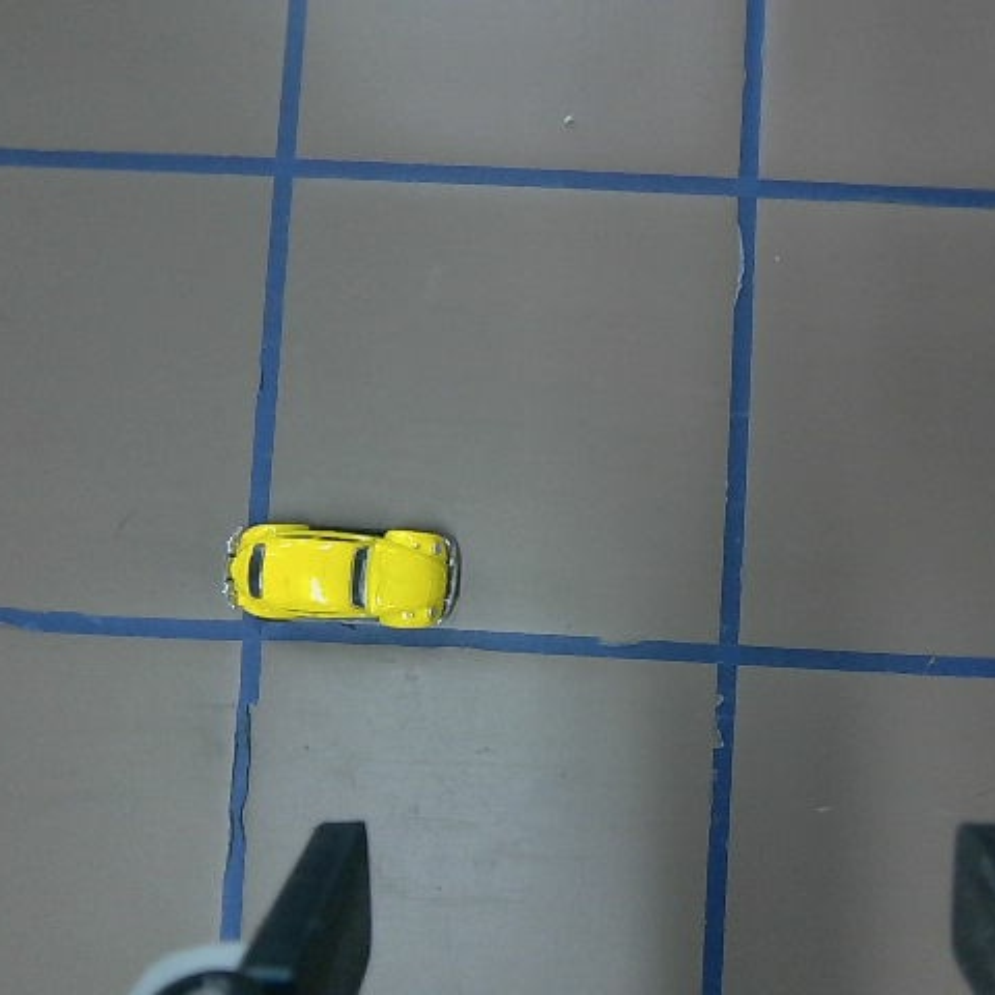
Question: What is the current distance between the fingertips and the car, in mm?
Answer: 319 millimeters.

